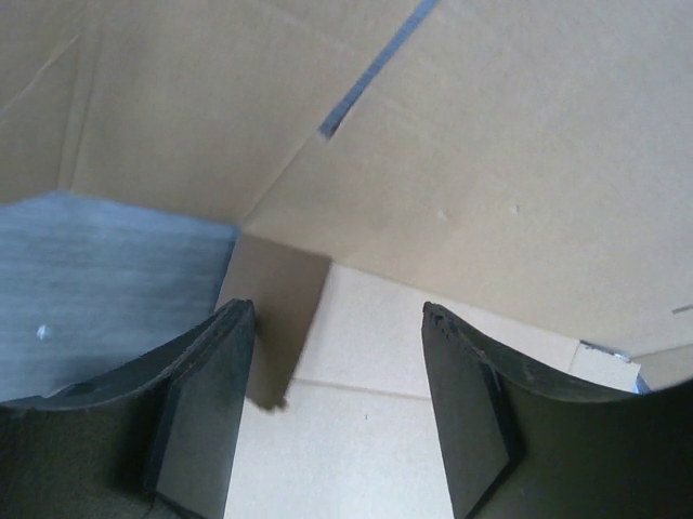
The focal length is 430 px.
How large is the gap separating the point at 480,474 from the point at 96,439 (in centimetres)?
7.4

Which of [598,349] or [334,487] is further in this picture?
[598,349]

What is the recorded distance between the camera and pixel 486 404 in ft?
0.281

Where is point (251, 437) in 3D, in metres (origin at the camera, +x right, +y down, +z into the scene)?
(-0.042, 0.077, 0.186)

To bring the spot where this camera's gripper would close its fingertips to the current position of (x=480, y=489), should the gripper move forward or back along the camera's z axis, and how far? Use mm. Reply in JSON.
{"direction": "back", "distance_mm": 59}

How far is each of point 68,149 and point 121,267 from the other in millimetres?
45

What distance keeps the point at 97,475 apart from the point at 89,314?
0.113m

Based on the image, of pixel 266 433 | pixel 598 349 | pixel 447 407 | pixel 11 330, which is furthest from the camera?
pixel 598 349

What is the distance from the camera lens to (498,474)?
8.0cm

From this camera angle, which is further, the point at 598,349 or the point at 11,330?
the point at 598,349

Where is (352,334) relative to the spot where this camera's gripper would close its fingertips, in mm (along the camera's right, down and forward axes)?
(6, 19, 66)

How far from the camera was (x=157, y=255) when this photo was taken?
6.53 inches

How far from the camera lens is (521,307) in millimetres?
270

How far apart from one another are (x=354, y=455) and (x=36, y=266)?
16.4cm

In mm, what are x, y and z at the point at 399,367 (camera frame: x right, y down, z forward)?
(28, 57, 232)

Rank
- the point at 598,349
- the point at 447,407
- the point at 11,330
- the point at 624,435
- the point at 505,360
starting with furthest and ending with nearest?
1. the point at 598,349
2. the point at 11,330
3. the point at 447,407
4. the point at 505,360
5. the point at 624,435

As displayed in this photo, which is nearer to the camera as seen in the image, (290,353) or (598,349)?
(290,353)

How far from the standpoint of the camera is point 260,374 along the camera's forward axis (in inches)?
5.91

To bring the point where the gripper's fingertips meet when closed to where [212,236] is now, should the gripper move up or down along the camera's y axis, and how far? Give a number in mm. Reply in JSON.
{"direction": "up", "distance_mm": 29}

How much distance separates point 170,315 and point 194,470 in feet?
0.295

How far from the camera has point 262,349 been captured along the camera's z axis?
0.152 m

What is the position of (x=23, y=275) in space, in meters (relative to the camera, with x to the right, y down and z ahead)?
(-0.110, 0.005, 0.143)

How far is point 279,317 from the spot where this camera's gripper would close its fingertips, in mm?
21

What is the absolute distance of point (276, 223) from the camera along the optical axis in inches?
7.25

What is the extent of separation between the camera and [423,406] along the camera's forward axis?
0.242 m

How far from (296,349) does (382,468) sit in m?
0.120

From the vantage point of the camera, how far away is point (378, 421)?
0.224 meters
